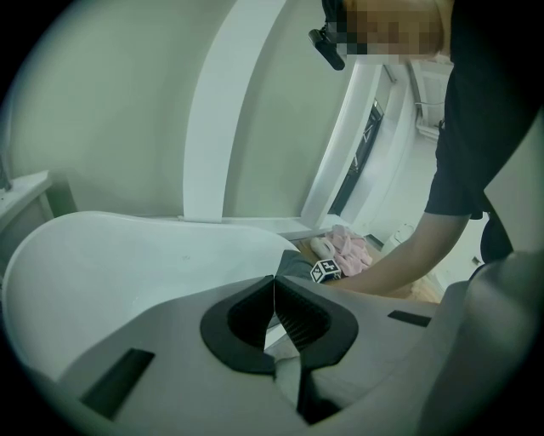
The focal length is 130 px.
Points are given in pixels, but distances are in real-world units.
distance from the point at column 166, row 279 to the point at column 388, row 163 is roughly 2.66 m
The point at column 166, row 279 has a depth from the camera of 0.59 m.
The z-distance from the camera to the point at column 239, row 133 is 0.64 m.
